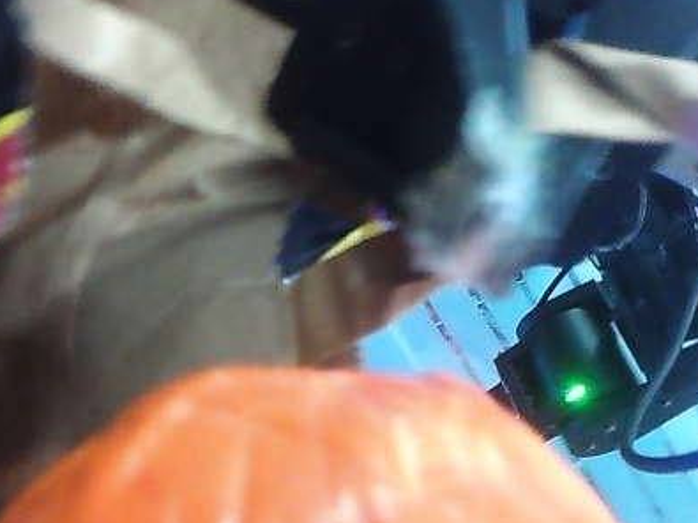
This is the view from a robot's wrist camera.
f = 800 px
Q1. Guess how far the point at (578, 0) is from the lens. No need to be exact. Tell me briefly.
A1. Approximately 15 centimeters.

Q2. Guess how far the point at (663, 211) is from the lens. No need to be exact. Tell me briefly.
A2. Approximately 32 centimeters.

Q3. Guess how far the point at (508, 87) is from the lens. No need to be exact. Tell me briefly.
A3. Approximately 10 centimeters.

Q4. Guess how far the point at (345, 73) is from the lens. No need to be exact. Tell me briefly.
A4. Approximately 15 centimeters.

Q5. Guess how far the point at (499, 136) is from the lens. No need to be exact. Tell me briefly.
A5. Approximately 10 centimeters.

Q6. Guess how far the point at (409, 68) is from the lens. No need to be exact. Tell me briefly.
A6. Approximately 14 centimeters.

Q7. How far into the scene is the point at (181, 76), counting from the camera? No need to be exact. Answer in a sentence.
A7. It's roughly 16 centimeters from the lens.

